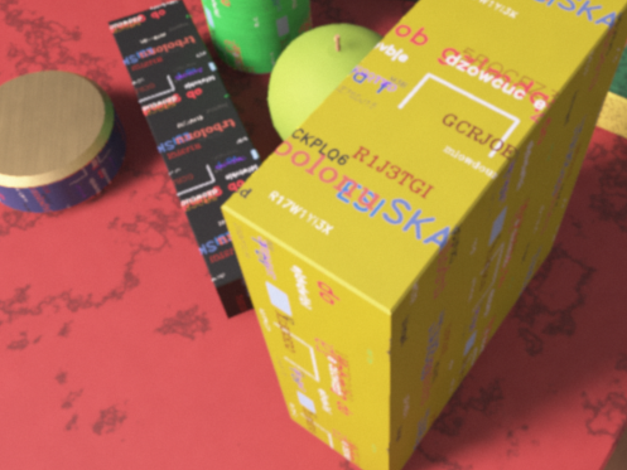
Of the can @ (x=46, y=141) and the box @ (x=430, y=188), which is a longer way from the camera? can
Report the depth value at the point at (x=569, y=39). Measure in inches. Number only. 9.8
depth from camera for the point at (x=20, y=100)
Measure in inches. Number only. 18.4
